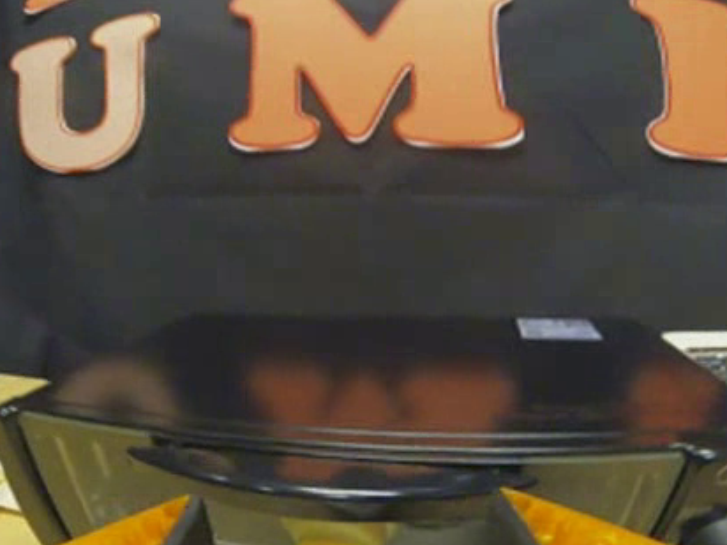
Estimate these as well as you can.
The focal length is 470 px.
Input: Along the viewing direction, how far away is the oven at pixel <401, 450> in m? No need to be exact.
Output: 0.16
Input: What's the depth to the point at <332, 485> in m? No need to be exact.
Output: 0.15
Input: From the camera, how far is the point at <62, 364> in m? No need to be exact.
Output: 0.63
